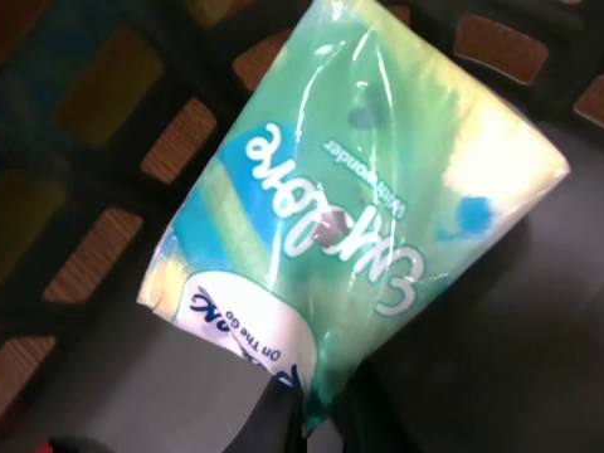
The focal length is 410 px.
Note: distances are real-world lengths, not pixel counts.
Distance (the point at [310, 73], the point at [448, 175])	3 cm
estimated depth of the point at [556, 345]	10 cm
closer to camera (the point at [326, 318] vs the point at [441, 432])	the point at [326, 318]
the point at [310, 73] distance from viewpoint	8 cm
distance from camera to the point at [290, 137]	8 cm
